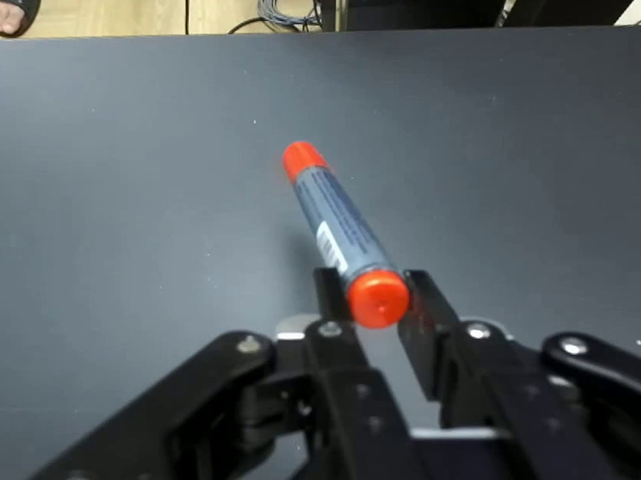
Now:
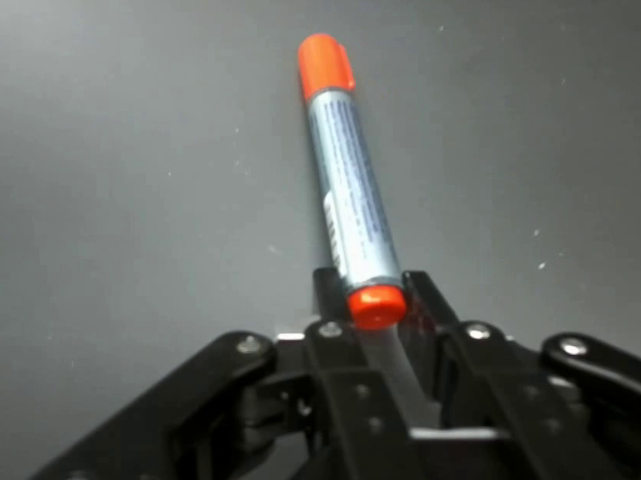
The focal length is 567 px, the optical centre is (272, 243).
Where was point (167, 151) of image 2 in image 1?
[159, 270]
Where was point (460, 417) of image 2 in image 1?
on the gripper
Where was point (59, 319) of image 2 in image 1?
[83, 395]
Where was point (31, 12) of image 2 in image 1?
[58, 166]
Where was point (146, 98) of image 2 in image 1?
[143, 230]
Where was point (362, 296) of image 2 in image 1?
moved
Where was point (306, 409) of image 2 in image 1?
on the gripper
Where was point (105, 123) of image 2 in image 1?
[114, 249]
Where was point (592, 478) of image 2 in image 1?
on the gripper
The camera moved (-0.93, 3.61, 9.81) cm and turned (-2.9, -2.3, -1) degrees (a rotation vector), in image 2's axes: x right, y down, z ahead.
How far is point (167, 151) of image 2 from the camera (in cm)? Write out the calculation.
Same point in image 1: (159, 270)
Lens distortion: small
Without the rotation = (159, 270) rotated by (2.9, 2.3, 1) degrees = (182, 239)
Shift in y = 239 - 151 = 88 px
Pixels from centre = 239 - 243 = -4 px
Depth = (focal length * move down - pixels from centre * move ahead) / shift = (567 * 3.61 - (-4) * 9.81) / 88 = (2046.87 - (-39.24)) / 88 = 2086.11 / 88 = 23.7 cm
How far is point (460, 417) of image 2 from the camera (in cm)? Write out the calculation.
Same point in image 1: it moves with the camera, so can't triangulate
Depth ~ 12.2 cm
